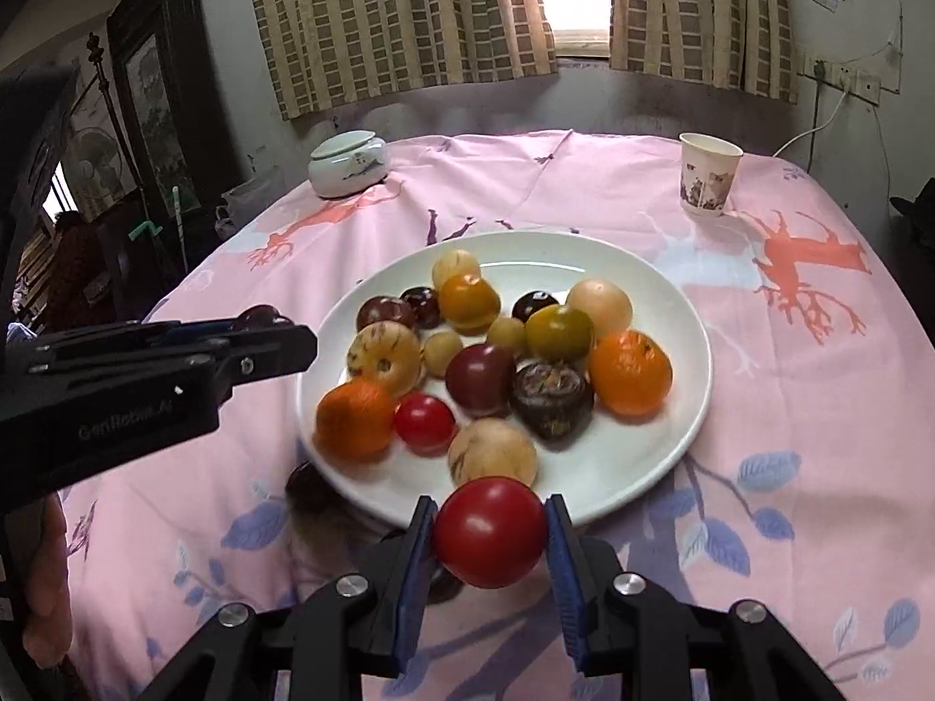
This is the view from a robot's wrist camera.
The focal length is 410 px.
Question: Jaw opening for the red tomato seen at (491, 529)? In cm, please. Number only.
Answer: 3.1

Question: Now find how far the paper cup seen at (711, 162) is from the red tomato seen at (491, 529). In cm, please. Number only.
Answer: 42.2

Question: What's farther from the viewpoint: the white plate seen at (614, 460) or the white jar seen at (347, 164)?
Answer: white jar

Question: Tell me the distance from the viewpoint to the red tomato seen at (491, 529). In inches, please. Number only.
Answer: 4.2

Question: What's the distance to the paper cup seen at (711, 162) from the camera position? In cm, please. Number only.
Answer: 32.4

